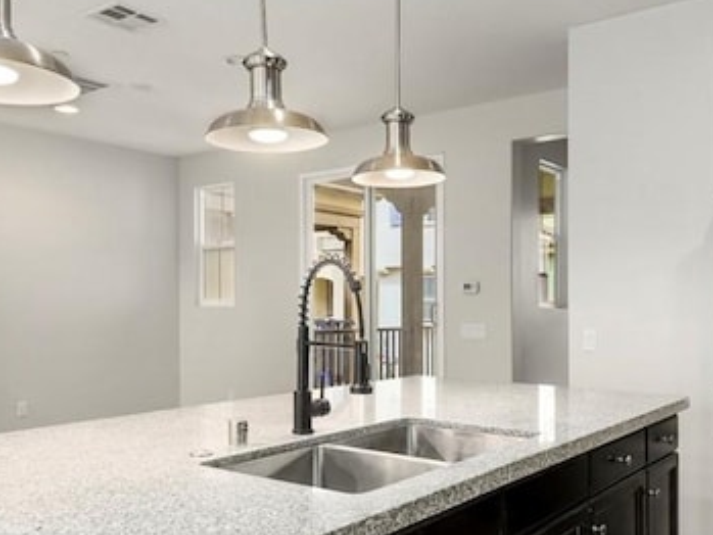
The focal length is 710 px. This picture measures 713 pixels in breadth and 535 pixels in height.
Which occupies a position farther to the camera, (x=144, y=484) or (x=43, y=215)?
(x=43, y=215)

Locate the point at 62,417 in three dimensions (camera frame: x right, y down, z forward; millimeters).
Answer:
(-2608, 1345, 6414)

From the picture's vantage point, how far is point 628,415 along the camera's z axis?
2140 mm

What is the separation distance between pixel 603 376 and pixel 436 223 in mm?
2159

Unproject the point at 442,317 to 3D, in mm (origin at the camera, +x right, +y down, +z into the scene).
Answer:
(672, 392, 5439)

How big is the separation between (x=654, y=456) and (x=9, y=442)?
1.98 meters

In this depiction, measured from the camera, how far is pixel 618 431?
2026 mm

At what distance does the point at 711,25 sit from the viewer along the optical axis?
134 inches

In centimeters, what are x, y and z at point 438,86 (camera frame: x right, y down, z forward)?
(58, -126, 494)

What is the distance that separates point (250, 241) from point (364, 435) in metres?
4.91

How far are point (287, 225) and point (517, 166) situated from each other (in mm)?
2276

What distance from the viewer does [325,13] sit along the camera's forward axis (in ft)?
12.3

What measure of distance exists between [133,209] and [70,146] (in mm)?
850

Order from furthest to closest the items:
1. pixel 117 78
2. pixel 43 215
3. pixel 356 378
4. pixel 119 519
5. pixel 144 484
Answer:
pixel 43 215, pixel 117 78, pixel 356 378, pixel 144 484, pixel 119 519

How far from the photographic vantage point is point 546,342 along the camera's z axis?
18.8 feet

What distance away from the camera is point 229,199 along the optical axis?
287 inches

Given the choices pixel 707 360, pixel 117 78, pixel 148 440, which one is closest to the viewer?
pixel 148 440

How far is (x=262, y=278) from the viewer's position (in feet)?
21.9

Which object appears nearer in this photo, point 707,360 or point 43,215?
point 707,360

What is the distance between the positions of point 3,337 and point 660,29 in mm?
5411

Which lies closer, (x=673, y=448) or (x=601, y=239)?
(x=673, y=448)

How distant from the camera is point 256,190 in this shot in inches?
268

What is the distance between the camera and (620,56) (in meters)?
3.74
